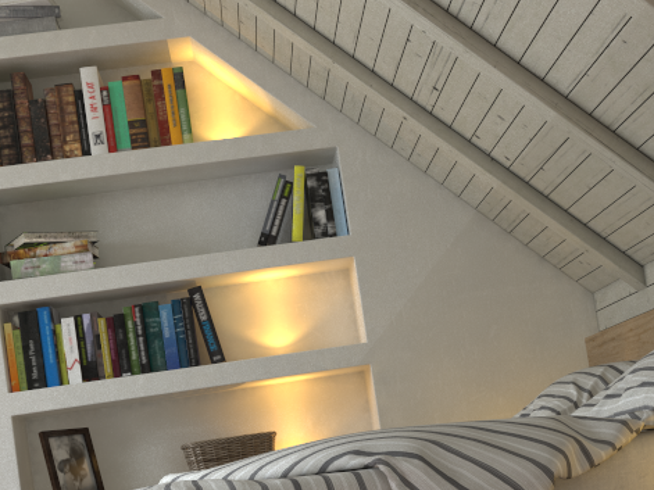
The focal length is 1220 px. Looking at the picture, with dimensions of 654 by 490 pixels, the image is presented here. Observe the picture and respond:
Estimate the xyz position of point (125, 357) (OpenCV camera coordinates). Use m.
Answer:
(-0.59, 0.33, 3.55)

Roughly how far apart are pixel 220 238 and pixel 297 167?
34cm

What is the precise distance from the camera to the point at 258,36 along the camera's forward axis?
11.7 ft

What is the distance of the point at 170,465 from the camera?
366 centimetres

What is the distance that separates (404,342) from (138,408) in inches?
32.9

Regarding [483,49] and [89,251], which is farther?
[89,251]

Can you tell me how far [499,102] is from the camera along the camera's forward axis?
2839 millimetres

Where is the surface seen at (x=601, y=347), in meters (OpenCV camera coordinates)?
(0.73, 0.27, 3.23)

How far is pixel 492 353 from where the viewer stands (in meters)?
3.57

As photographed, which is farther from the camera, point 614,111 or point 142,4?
point 142,4

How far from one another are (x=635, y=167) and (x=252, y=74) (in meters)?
1.46

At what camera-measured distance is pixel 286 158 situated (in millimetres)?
3719

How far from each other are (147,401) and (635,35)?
204cm

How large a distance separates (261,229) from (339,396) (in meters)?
0.57

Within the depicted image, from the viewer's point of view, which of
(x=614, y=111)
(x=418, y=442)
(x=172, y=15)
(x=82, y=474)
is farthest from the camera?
(x=172, y=15)

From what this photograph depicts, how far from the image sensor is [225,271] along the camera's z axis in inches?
141

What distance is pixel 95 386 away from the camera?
3.49m

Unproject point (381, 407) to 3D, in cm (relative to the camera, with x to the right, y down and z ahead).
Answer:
(16, 47, 352)

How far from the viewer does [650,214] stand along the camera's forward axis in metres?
2.83

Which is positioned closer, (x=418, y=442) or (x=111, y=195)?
(x=418, y=442)

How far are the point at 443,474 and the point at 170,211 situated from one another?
232 cm

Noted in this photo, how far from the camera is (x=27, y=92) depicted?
12.1ft

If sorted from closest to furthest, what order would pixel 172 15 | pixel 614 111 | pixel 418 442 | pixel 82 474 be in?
pixel 418 442, pixel 614 111, pixel 82 474, pixel 172 15
